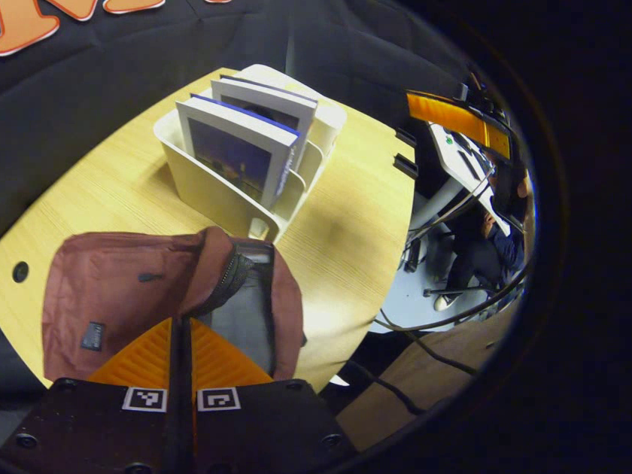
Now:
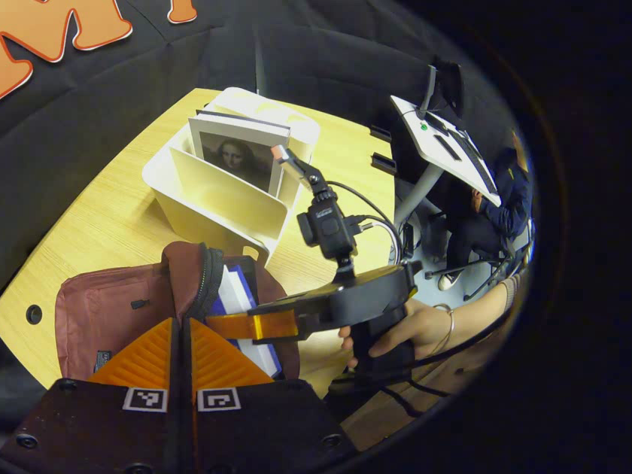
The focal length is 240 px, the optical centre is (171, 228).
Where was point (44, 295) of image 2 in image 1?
[34, 252]
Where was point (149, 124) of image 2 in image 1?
[170, 94]
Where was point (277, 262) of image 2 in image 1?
[285, 244]
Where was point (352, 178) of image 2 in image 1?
[373, 174]
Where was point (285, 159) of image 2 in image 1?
moved
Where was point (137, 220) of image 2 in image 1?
[143, 183]
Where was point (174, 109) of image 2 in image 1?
[198, 83]
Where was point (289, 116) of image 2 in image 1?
[317, 98]
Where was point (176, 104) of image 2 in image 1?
[200, 79]
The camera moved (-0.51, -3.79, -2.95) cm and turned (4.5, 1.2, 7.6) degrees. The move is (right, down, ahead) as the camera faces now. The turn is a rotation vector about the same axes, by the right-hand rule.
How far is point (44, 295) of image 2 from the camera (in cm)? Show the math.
Match in image 1: (34, 252)
Lens distortion: too large to triangulate
Depth ≈ 48.9 cm
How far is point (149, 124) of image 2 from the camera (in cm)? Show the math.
Match in image 1: (170, 94)
Lens distortion: too large to triangulate
Depth ≈ 71.3 cm
